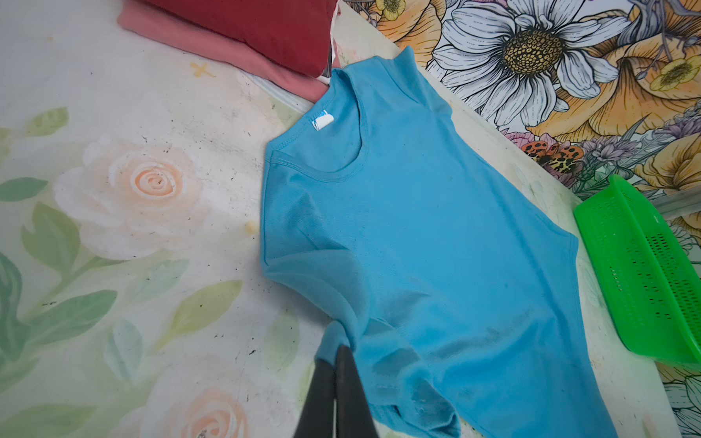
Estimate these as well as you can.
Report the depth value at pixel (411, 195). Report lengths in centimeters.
I'd estimate 36.0 cm.
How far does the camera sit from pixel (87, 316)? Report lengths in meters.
Pixel (87, 316) sits about 0.158 m away.
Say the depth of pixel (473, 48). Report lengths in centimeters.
Its depth is about 54.2 cm.
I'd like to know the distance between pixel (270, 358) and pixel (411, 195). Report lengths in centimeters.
It comes to 24.9 cm.
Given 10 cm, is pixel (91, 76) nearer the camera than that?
No.
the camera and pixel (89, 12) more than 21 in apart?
No.
